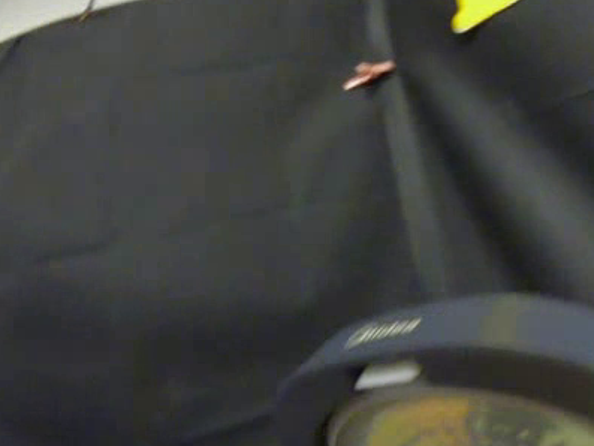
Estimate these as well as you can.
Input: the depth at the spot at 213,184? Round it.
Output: 92 cm
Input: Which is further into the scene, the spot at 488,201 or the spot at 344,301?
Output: The spot at 344,301
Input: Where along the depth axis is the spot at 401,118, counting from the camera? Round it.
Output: 84 cm
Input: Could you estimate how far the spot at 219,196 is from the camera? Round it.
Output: 92 cm
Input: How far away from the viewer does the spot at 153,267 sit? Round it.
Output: 86 cm
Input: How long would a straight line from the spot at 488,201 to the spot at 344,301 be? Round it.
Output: 37 cm
